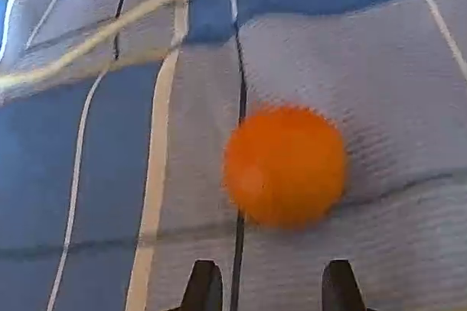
[INFO] the orange fruit near (285, 167) width (real): 3.9 centimetres
[INFO] depth reading for the orange fruit near (285, 167): 13.5 centimetres
